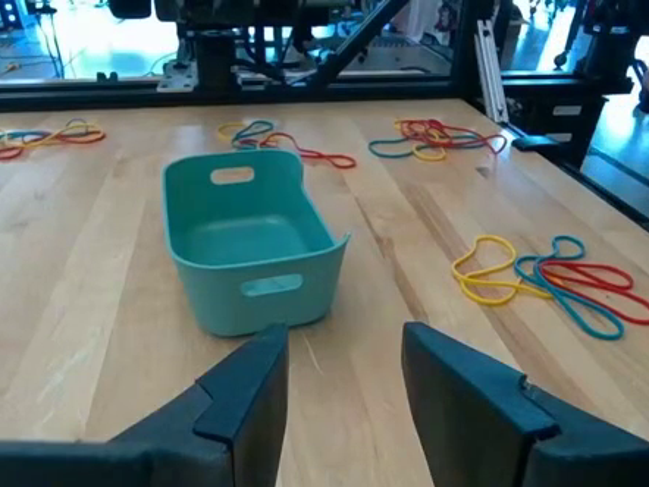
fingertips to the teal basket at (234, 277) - 15cm
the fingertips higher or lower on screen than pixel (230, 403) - higher
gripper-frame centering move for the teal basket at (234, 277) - 5cm left, 3cm down
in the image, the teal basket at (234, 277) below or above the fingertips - above
